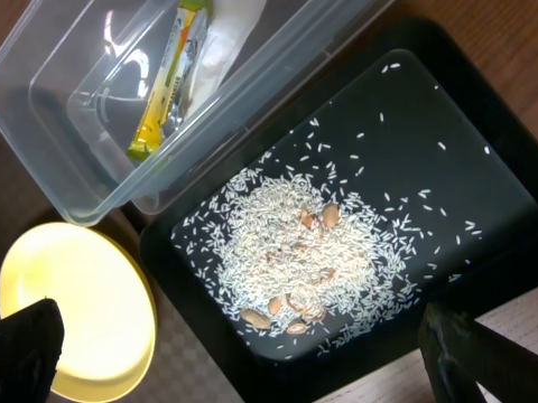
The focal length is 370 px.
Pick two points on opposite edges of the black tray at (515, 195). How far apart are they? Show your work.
Actual size ≈ 29.0 cm
Opposite edges: (208, 352), (517, 121)
Size in pixels = √((517 - 208)² + (352 - 121)²) = 386 px
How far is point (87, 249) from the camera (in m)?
0.357
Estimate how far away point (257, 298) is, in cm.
31.5
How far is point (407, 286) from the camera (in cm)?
27.8
